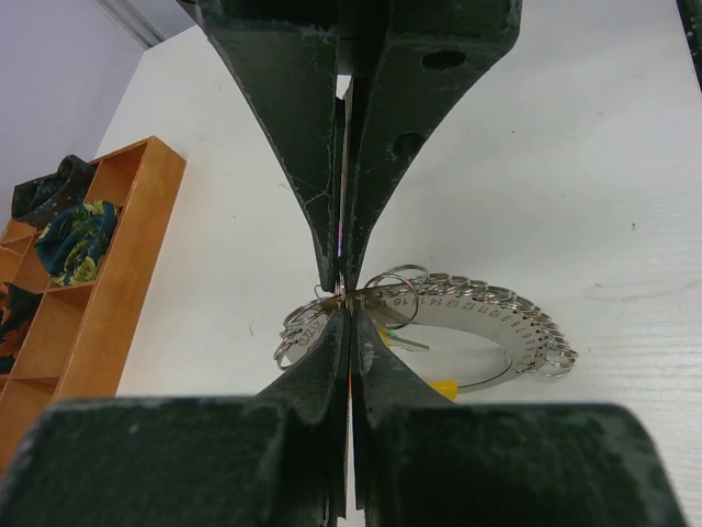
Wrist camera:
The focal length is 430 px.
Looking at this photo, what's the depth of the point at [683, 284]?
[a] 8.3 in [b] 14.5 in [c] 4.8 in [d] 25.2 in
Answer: [a]
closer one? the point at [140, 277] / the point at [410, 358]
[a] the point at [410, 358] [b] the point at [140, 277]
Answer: [a]
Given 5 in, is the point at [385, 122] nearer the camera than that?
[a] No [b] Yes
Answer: [b]
